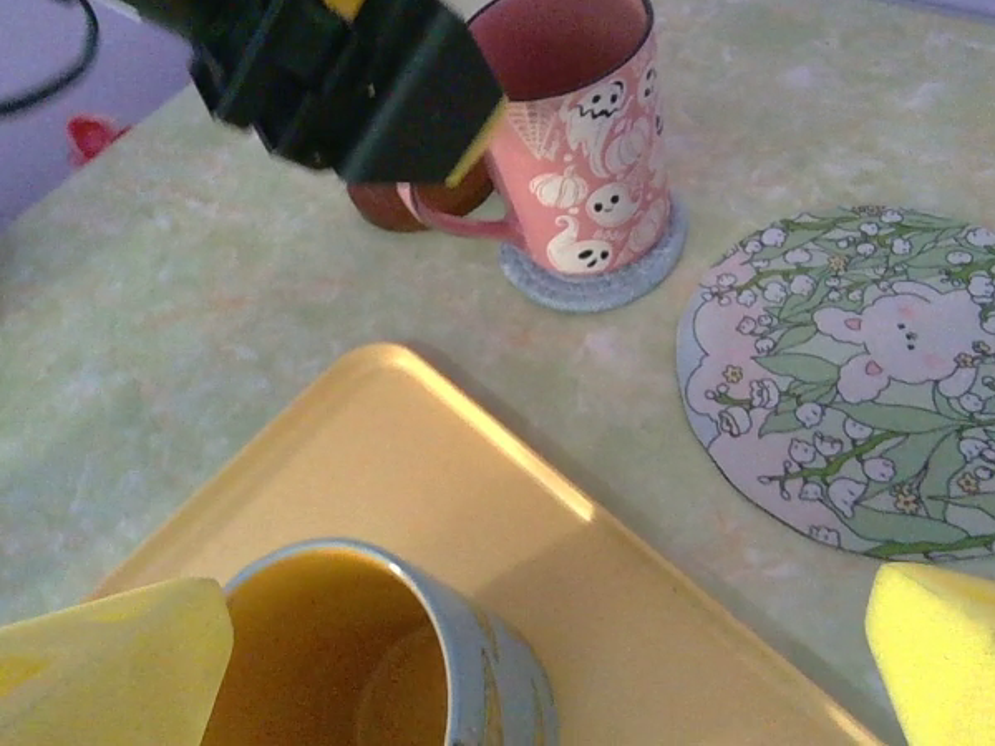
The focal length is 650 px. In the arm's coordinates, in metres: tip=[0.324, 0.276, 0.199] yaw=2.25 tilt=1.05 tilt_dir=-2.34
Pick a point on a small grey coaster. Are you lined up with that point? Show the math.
Small grey coaster: at (594, 294)
Spot straight below the gripper: (654, 714)
Error right in the image ≈ -0.008 m
Error up in the image ≈ 0.194 m
Image right, in the arm's axes = (cos(yaw), sin(yaw)) = (cos(2.25), sin(2.25)) = (-0.628, 0.778)
Image up, in the arm's axes = (-sin(yaw), cos(yaw)) = (-0.778, -0.628)
Move = error right · image right + error up · image up = -0.008 · (-0.628, 0.778) + 0.194 · (-0.778, -0.628) = (-0.146, -0.128) m
New position = tip + move = (0.324, 0.276) + (-0.146, -0.128) = (0.178, 0.148) m
Distance to move = √((-0.146)² + (-0.128)²) = 0.194 m
Lined up (within 0.02 m)? 0.194 ≥ 0.02, so no
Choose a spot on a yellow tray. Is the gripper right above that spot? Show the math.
Yellow tray: at (398, 465)
Spot straight below the gripper: (654, 714)
Error right in the image ≈ -0.111 m
Error up in the image ≈ 0.112 m
Image right, in the arm's axes = (cos(yaw), sin(yaw)) = (cos(2.25), sin(2.25)) = (-0.628, 0.778)
Image up, in the arm's axes = (-sin(yaw), cos(yaw)) = (-0.778, -0.628)
Move = error right · image right + error up · image up = -0.111 · (-0.628, 0.778) + 0.112 · (-0.778, -0.628) = (-0.017, -0.157) m
New position = tip + move = (0.324, 0.276) + (-0.017, -0.157) = (0.307, 0.119) m
Distance to move = √((-0.017)² + (-0.157)²) = 0.158 m
Lined up (within 0.02 m)? 0.158 ≥ 0.02, so no
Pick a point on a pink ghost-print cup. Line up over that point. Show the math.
Pink ghost-print cup: at (581, 133)
Spot straight below the gripper: (654, 714)
Error right in the image ≈ 0.003 m
Error up in the image ≈ 0.197 m
Image right, in the arm's axes = (cos(yaw), sin(yaw)) = (cos(2.25), sin(2.25)) = (-0.628, 0.778)
Image up, in the arm's axes = (-sin(yaw), cos(yaw)) = (-0.778, -0.628)
Move = error right · image right + error up · image up = 0.003 · (-0.628, 0.778) + 0.197 · (-0.778, -0.628) = (-0.155, -0.121) m
New position = tip + move = (0.324, 0.276) + (-0.155, -0.121) = (0.169, 0.155) m
Distance to move = √((-0.155)² + (-0.121)²) = 0.197 m
Lined up before the move (within 0.02 m)? 0.197 ≥ 0.02, so no
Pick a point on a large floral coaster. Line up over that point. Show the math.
Large floral coaster: at (879, 382)
Spot straight below the gripper: (654, 714)
Error right in the image ≈ 0.114 m
Error up in the image ≈ 0.124 m
Image right, in the arm's axes = (cos(yaw), sin(yaw)) = (cos(2.25), sin(2.25)) = (-0.628, 0.778)
Image up, in the arm's axes = (-sin(yaw), cos(yaw)) = (-0.778, -0.628)
Move = error right · image right + error up · image up = 0.114 · (-0.628, 0.778) + 0.124 · (-0.778, -0.628) = (-0.168, 0.011) m
New position = tip + move = (0.324, 0.276) + (-0.168, 0.011) = (0.156, 0.287) m
Distance to move = √((-0.168)² + 0.011²) = 0.168 m
Lined up before the move (within 0.02 m)? 0.168 ≥ 0.02, so no
